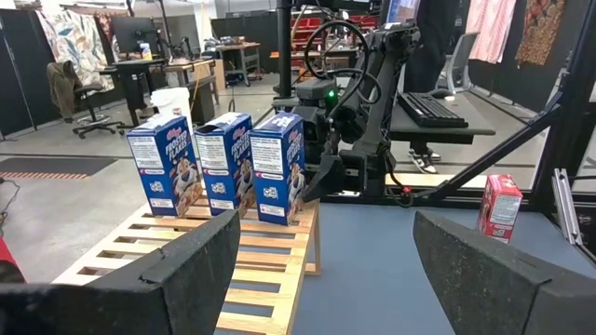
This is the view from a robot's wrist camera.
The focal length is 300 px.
> depth of the surface at x=123, y=139
Use centimetres. Roughly is fine.
390
> From the viewpoint of this shot, is the surface at x=227, y=238 under 5 cm away?
No.
> I'm checking: the surface at x=9, y=138 further than 800 cm from the camera?
No.
